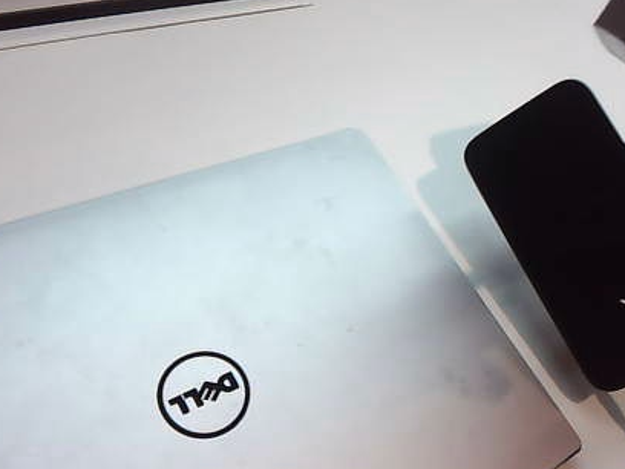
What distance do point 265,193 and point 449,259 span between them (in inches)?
4.39

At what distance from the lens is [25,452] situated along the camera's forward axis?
0.287 meters

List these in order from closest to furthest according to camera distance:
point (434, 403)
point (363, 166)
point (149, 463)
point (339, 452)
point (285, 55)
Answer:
point (149, 463), point (339, 452), point (434, 403), point (363, 166), point (285, 55)

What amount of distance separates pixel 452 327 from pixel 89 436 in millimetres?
185

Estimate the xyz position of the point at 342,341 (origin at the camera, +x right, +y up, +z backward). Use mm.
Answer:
(15, -54, -350)

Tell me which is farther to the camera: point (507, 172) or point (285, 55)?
point (285, 55)

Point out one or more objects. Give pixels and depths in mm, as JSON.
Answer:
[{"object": "phone", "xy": [593, 238], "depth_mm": 359}]

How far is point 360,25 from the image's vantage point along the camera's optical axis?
1.711 ft

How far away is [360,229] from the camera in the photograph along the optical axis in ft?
1.284

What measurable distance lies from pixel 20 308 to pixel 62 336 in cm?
2.2

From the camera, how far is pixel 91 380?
30.9cm

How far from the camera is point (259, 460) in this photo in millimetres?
307

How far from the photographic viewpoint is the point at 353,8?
0.530m

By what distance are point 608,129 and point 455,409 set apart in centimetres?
16.8

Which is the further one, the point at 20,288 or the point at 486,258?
the point at 486,258

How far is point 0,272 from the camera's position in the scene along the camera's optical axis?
0.326 m

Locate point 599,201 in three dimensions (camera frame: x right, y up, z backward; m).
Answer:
(0.153, 0.018, -0.357)

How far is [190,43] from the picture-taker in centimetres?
46.3
